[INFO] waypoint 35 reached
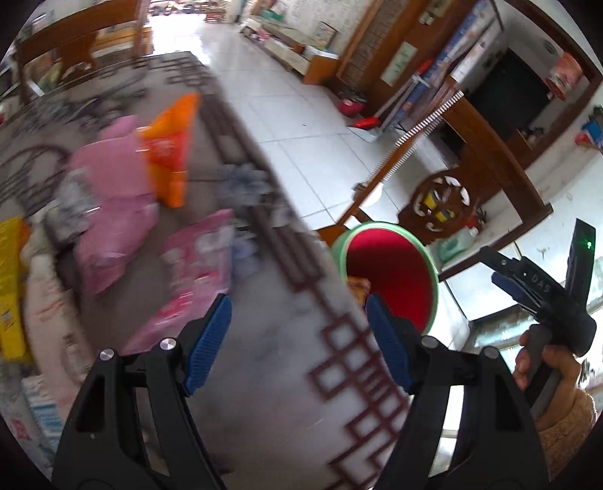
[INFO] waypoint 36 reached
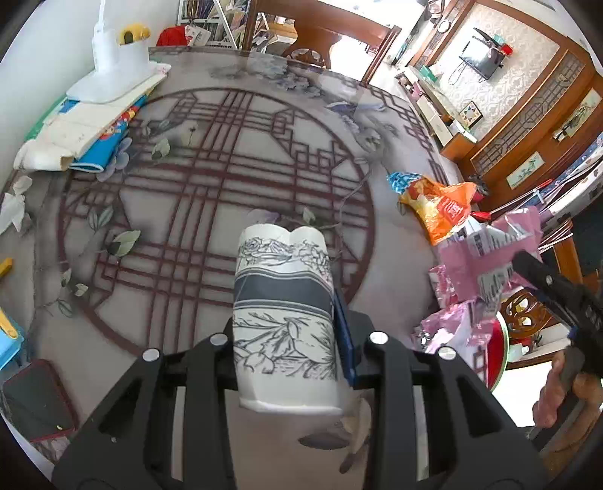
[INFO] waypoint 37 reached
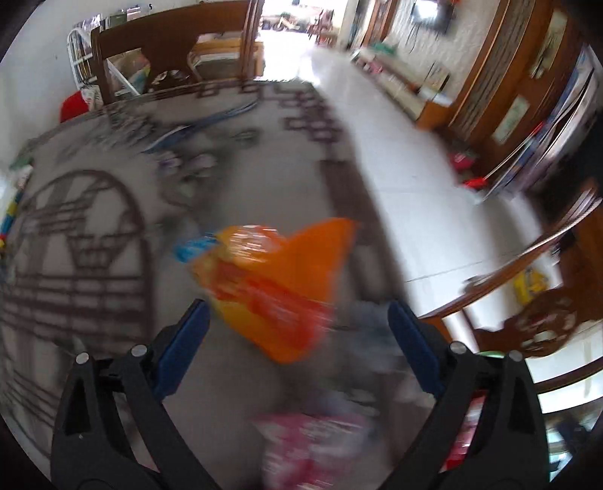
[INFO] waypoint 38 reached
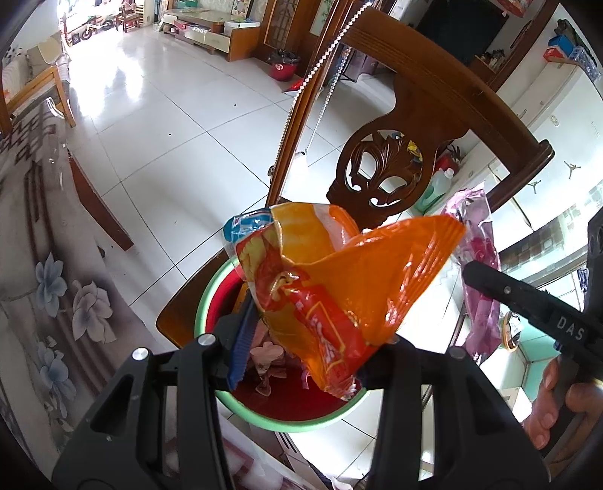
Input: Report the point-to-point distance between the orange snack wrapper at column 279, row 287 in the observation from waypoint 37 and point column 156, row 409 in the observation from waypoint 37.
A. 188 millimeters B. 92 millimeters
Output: B. 92 millimeters
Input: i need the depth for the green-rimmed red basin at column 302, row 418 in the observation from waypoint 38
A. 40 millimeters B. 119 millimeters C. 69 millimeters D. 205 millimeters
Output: D. 205 millimeters
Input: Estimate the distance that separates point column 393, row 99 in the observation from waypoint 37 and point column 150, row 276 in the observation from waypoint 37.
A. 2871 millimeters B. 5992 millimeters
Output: A. 2871 millimeters
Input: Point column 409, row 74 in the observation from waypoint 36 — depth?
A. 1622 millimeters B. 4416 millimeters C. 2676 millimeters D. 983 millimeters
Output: C. 2676 millimeters
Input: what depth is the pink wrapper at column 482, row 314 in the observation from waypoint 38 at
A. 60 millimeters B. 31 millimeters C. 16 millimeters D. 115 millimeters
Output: D. 115 millimeters
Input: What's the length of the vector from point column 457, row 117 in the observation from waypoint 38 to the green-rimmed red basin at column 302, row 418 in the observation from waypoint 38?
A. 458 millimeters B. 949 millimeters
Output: A. 458 millimeters
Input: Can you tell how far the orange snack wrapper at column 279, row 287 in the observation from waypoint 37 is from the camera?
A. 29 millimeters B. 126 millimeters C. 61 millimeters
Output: B. 126 millimeters
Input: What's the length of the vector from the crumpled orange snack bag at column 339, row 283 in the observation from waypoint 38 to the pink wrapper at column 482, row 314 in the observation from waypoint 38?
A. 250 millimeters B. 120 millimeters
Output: B. 120 millimeters
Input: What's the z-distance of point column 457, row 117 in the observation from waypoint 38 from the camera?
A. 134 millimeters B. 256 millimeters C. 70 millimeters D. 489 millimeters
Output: B. 256 millimeters
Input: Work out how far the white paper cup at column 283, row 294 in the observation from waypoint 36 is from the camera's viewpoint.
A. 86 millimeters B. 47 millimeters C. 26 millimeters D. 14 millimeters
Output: A. 86 millimeters
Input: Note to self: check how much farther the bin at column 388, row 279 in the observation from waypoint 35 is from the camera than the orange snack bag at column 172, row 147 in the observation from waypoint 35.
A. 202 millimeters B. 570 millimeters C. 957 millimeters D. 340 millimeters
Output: D. 340 millimeters
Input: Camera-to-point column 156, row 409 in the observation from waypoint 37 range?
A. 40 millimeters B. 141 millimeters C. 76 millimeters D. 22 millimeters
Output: A. 40 millimeters
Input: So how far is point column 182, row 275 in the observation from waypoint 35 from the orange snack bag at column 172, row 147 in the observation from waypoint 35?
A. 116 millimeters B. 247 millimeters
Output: A. 116 millimeters
